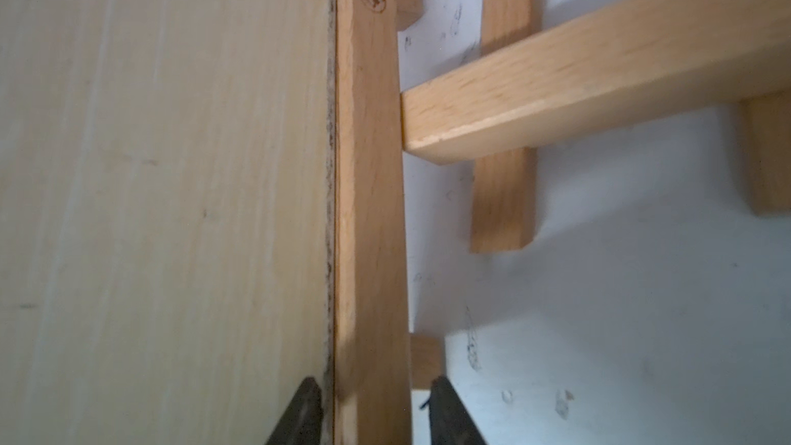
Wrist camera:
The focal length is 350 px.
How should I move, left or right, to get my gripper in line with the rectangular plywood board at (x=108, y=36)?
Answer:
Left!
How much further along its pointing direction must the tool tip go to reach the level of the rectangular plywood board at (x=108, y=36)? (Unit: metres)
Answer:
Roughly 0.033 m.
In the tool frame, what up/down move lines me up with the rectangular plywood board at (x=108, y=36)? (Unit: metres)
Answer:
Up 0.083 m.
